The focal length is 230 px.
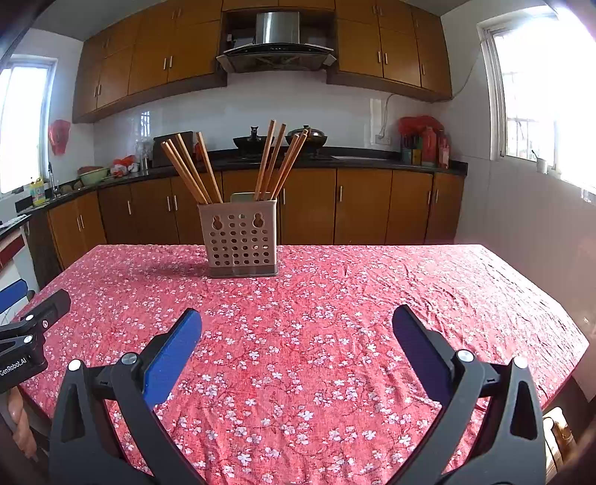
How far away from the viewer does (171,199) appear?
143.4 centimetres

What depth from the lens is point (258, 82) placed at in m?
1.653

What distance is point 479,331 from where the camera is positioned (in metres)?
0.254

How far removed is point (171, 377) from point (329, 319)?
0.270 metres

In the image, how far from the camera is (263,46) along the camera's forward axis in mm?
1173

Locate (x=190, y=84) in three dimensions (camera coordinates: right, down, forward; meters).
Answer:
(-0.872, -1.291, 1.403)

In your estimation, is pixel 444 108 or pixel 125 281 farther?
pixel 444 108

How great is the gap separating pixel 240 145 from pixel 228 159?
19.6 centimetres

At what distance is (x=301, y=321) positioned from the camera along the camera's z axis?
0.313 m

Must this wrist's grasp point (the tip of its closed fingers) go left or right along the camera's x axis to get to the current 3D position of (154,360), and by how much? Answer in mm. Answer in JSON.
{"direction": "left", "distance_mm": 53}

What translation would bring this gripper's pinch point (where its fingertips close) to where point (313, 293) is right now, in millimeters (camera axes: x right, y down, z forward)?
(26, 48, 249)

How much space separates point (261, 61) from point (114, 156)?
1765mm

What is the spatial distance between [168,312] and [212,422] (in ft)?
0.674

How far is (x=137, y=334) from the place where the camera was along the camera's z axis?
257mm

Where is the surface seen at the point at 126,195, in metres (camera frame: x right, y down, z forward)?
(-1.304, -0.356, 1.377)

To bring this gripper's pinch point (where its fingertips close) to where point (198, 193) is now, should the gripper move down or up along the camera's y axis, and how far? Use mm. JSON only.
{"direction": "up", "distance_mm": 115}

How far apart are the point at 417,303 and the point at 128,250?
2.246 feet

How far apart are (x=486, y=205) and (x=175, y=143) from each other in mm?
2681

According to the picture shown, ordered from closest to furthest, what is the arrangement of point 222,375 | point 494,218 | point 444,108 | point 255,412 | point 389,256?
point 255,412 → point 222,375 → point 389,256 → point 494,218 → point 444,108

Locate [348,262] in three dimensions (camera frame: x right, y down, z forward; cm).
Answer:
(10.8, 4.3, 47.6)

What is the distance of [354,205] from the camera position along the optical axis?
1.575 metres

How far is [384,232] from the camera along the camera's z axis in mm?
1679

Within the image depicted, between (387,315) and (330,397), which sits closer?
(330,397)

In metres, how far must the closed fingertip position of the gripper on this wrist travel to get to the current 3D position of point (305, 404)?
0.142

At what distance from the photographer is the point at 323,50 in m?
1.224

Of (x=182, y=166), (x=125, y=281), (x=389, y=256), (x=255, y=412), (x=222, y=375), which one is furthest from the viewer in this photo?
(x=389, y=256)
